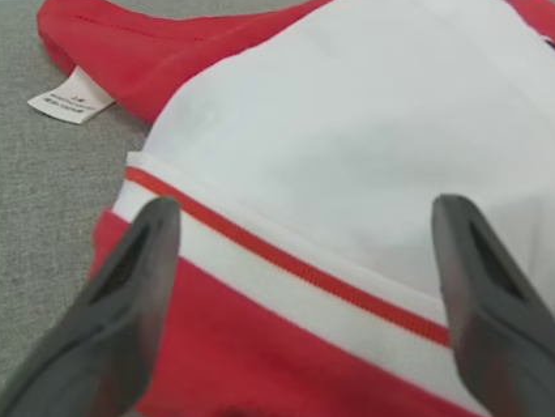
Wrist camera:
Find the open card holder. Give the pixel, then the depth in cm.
can't see any open card holder
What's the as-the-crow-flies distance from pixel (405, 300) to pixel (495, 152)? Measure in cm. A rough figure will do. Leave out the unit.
4
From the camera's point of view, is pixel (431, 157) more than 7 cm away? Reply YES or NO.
YES
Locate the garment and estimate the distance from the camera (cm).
(379, 133), 15 cm
